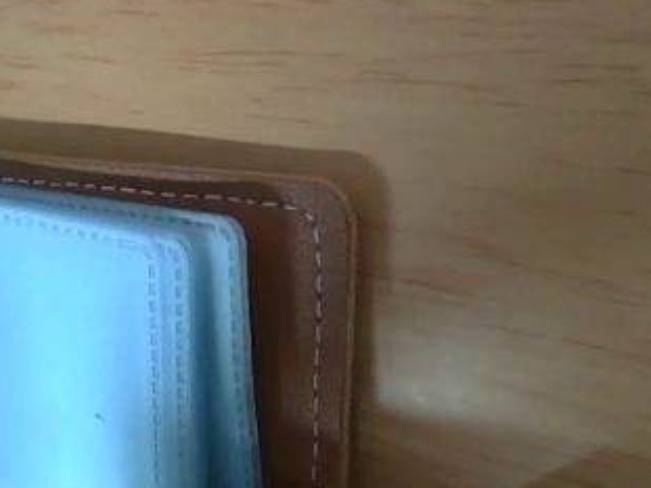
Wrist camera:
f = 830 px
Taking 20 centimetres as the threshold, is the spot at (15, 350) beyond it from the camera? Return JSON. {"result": false}
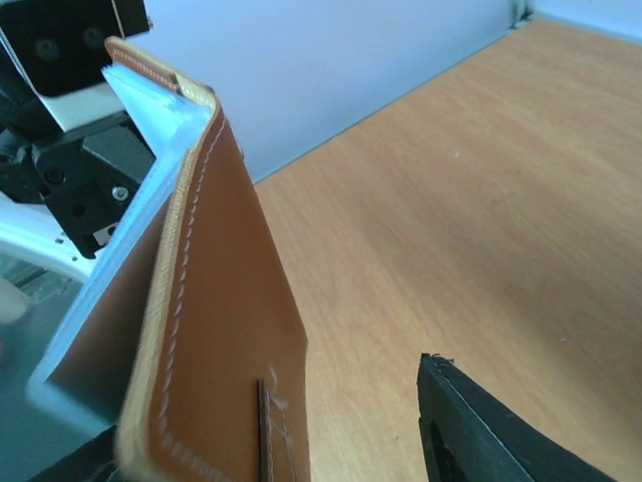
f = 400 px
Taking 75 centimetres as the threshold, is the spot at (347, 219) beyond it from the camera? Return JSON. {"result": false}
